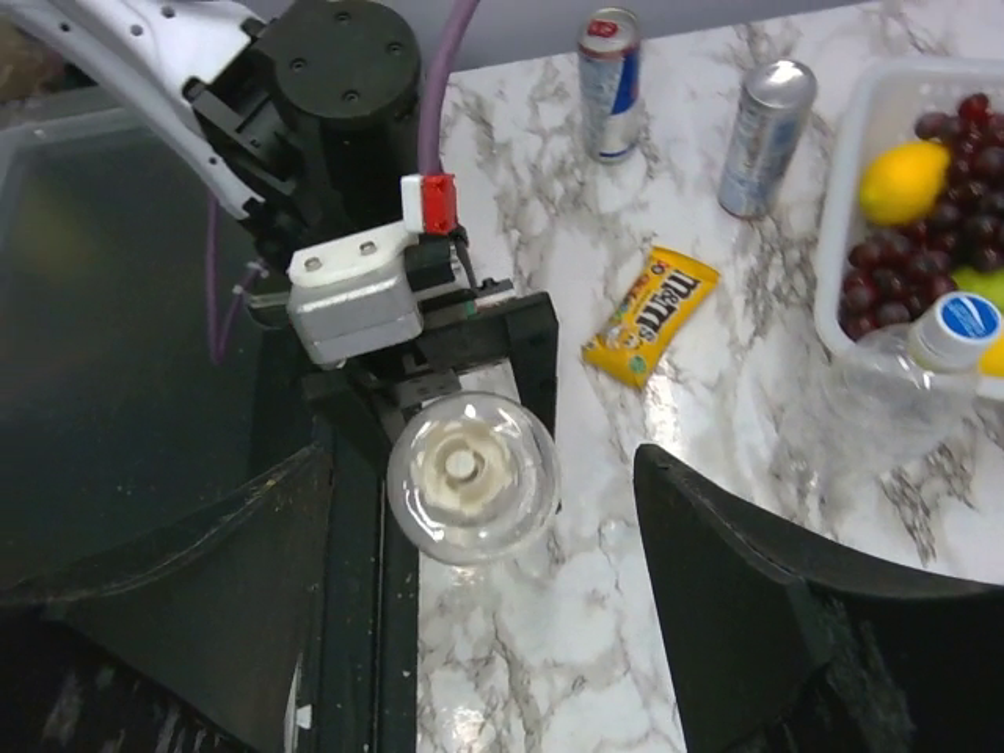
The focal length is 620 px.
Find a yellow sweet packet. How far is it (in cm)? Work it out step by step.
Position in the image: (651, 314)
Edges: (625, 297), (676, 333)
Apparent size = sqrt((676 - 625)^2 + (333 - 297)^2) = 62 px
True size ≈ 5.3 cm
Depth = focal length * true size / apparent size = 620 * 5.3 / 62 = 53.0 cm
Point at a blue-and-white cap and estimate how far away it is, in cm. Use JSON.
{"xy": [957, 322], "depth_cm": 28.7}
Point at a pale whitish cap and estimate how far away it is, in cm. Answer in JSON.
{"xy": [458, 461], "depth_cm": 18.7}
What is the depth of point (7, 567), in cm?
56.2
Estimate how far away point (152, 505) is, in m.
0.558
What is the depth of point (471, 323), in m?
0.261
